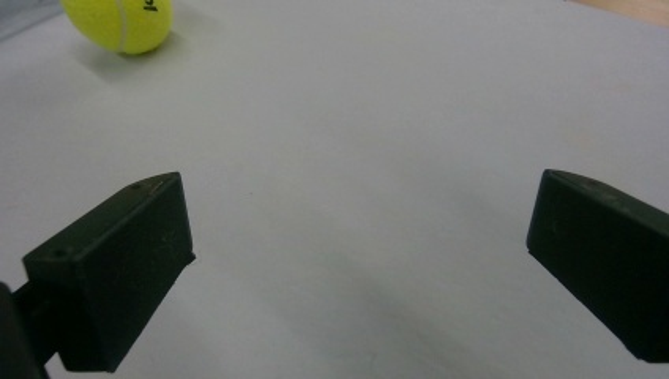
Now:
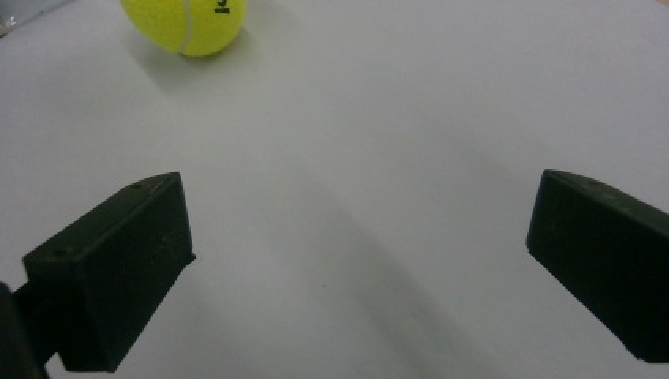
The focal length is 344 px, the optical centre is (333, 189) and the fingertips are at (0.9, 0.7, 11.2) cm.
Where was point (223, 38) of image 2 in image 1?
[155, 34]
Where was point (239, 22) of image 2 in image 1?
[167, 20]
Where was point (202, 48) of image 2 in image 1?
[138, 42]
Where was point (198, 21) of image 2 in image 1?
[131, 17]
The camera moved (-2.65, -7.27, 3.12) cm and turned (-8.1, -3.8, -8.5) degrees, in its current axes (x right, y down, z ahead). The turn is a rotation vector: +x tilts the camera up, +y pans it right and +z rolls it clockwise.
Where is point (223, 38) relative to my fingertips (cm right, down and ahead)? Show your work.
Match in image 1: (155, 34)
Lens distortion: small
Corrected for the turn = (155, 34) rotated by (8.1, 3.8, 8.5) degrees = (199, -48)
Disparity in y = -48 - 38 = -86 px
Pixels from centre = -48 - 189 = -237 px
Depth = (focal length * move down - pixels from centre * move ahead) / disparity = (344 * (-7.27) - (-237) * 3.12) / (-86) = (-2500.88 - (-739.44)) / (-86) = -1761.44 / (-86) = 20.5 cm
Right of the camera = (x - centre x) * depth / focal length = (223 - 333) * 20.5 / 344 = -6.6 cm
Down from the camera = (y - centre y) * depth / focal length = (38 - 189) * 20.5 / 344 = -9.0 cm
Offset = (right, down, depth) - fingertips = (-6.6, -9.0, 20.5) - (0.9, 0.7, 11.2) = (-7.5, -9.7, 9.3) cm
Between the fingers? no
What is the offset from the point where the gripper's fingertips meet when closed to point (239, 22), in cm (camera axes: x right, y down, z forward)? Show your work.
Match in image 1: (167, 20)
Lens distortion: small
Corrected for the turn = (167, 20) rotated by (8.1, 3.8, 8.5) degrees = (213, -63)
Disparity in y = -63 - 22 = -85 px
Pixels from centre = -63 - 189 = -252 px
Depth = (focal length * move down - pixels from centre * move ahead) / disparity = (344 * (-7.27) - (-252) * 3.12) / (-85) = (-2500.88 - (-786.24)) / (-85) = -1714.64 / (-85) = 20.2 cm
Right of the camera = (x - centre x) * depth / focal length = (239 - 333) * 20.2 / 344 = -5.5 cm
Down from the camera = (y - centre y) * depth / focal length = (22 - 189) * 20.2 / 344 = -9.8 cm
Offset = (right, down, depth) - fingertips = (-5.5, -9.8, 20.2) - (0.9, 0.7, 11.2) = (-6.4, -10.5, 9.0) cm
Between the fingers? no
